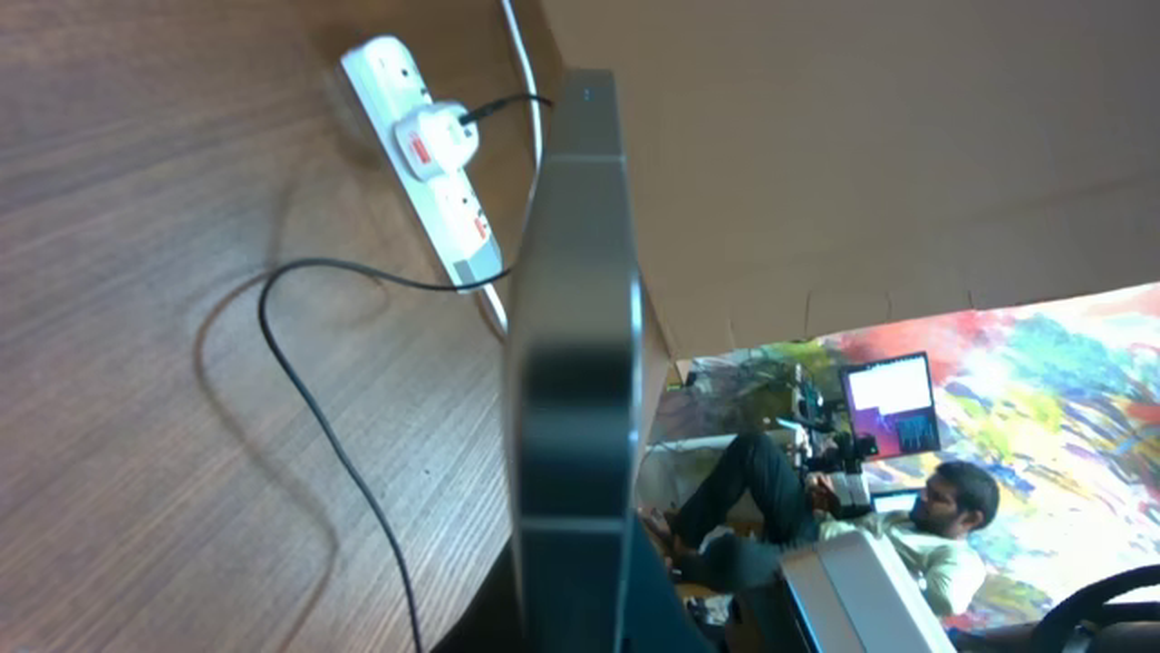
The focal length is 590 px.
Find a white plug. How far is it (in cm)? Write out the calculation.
Pixel: (437, 142)
Edges: (423, 106), (454, 172)
Size in pixels = √((454 − 423)² + (172 − 106)²) = 73 px
Physical size ≈ 5.1 cm
Depth = focal length × physical size ÷ size in pixels = 590 × 5.1 ÷ 73 = 41.2 cm
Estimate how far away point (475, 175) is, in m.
0.563
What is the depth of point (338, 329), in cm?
38.8
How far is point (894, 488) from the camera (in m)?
2.244
